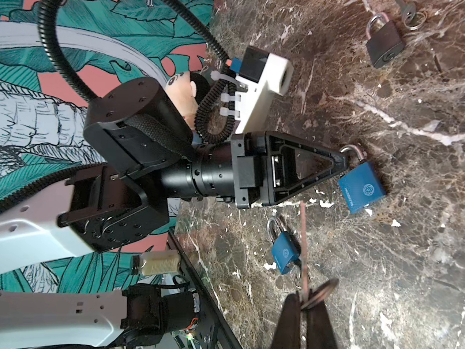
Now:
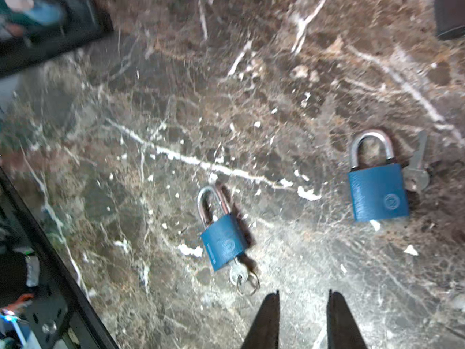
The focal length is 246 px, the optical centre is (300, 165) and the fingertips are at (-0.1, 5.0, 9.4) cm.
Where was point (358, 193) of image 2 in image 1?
[347, 191]
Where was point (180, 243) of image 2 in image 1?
[264, 262]
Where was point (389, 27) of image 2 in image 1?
[349, 73]
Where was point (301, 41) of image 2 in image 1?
[304, 105]
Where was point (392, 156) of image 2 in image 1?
[363, 158]
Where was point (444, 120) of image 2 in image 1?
[394, 119]
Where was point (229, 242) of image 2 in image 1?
[285, 250]
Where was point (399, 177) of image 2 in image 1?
[371, 171]
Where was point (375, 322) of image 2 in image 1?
[384, 289]
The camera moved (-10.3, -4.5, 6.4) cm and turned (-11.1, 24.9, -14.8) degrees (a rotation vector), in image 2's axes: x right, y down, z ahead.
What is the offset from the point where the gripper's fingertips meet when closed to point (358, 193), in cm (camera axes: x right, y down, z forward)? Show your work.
Match in image 1: (347, 191)
Lens distortion: small
With the camera's turn undone = (347, 191) rotated by (11.1, -24.9, 14.8) degrees = (237, 140)
Shift in x = 237 − 358 = -121 px
Pixels from centre = 237 − 300 = -63 px
Depth = (focal length × move right − pixels from centre × move ahead) / shift = (246 × (-10.3) − (-63) × 6.4) / (-121) = (-2533.8 − (-403.2)) / (-121) = -2130.6 / (-121) = 17.6 cm
Right of the camera = (x − centre x) × depth / focal length = (358 − 300) × 17.6 / 246 = 4.1 cm
Down from the camera = (y − centre y) × depth / focal length = (193 − 165) × 17.6 / 246 = 2.0 cm
From the fingertips = (right, down, depth) − fingertips = (4.1, 2.0, 17.6) − (-0.1, 5.0, 9.4) = (4.2, -3.0, 8.2) cm
Between the fingers? no
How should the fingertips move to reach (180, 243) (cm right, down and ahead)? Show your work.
Match in image 1: (264, 262)
Lens distortion: small
With the camera's turn undone = (264, 262) rotated by (11.1, -24.9, 14.8) degrees = (123, 194)
Shift in x = 123 − 180 = -57 px
Pixels from centre = 123 − 300 = -177 px
Depth = (focal length × move right − pixels from centre × move ahead) / shift = (246 × (-10.3) − (-177) × 6.4) / (-57) = (-2533.8 − (-1132.8)) / (-57) = -1401 / (-57) = 24.6 cm
Right of the camera ≈ -12.0 cm
Down from the camera ≈ 7.3 cm
From the fingertips = (right, down, depth) − fingertips = (-12.0, 7.3, 24.6) − (-0.1, 5.0, 9.4) = (-11.9, 2.3, 15.2) cm
Between the fingers? no
